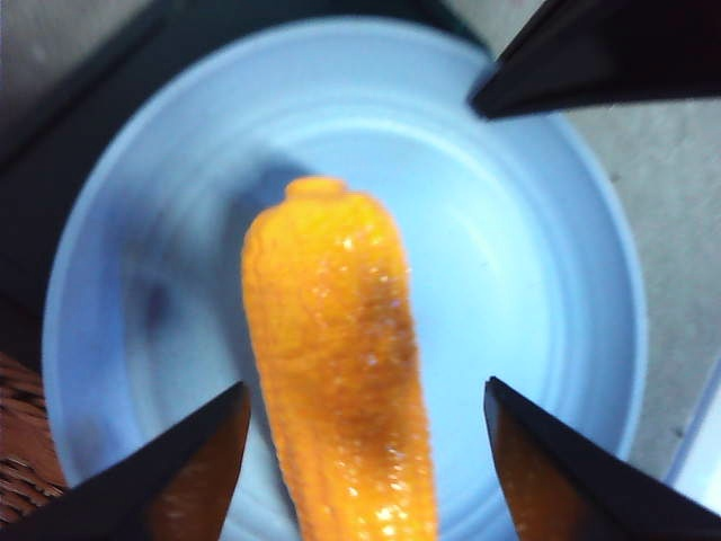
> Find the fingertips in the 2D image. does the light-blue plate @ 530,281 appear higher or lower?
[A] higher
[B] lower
A
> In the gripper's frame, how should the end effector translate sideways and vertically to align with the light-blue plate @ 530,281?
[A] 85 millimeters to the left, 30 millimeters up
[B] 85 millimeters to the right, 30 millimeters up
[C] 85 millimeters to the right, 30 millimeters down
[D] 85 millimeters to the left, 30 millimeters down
C
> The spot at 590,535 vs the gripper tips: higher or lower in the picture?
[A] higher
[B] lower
B
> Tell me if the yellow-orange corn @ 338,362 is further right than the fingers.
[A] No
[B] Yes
A
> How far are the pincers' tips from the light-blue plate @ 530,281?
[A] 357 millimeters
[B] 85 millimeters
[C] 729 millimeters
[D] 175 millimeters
D
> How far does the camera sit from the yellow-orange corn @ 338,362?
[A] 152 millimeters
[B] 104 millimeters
A
